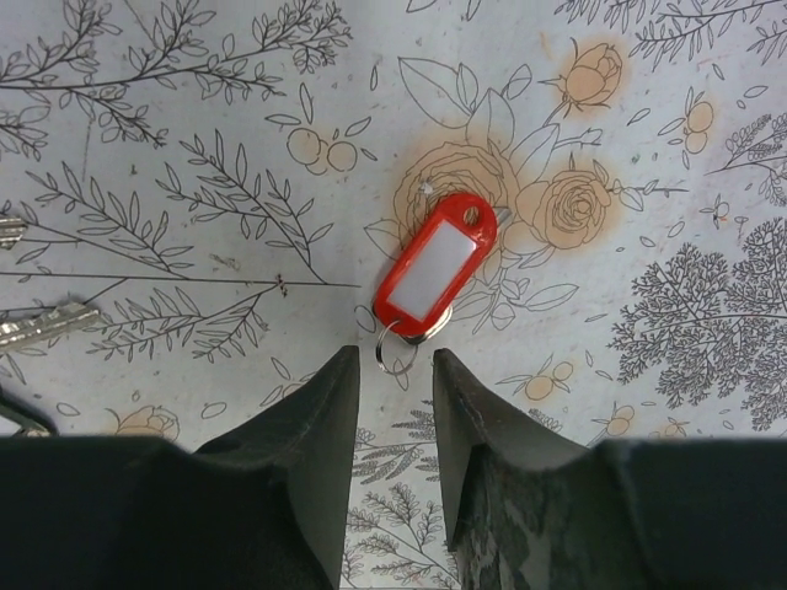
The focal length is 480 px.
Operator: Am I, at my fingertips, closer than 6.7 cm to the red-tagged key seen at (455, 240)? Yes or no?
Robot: Yes.
